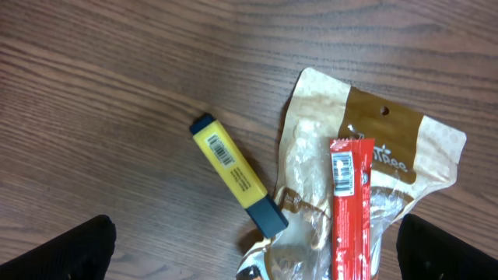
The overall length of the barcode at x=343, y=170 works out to 33 millimeters.
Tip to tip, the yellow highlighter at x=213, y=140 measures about 117 millimeters.
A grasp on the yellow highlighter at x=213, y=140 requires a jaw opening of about 25 millimeters.
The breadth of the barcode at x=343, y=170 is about 15 millimeters.
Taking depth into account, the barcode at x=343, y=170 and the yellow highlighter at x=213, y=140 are 103 millimeters apart.
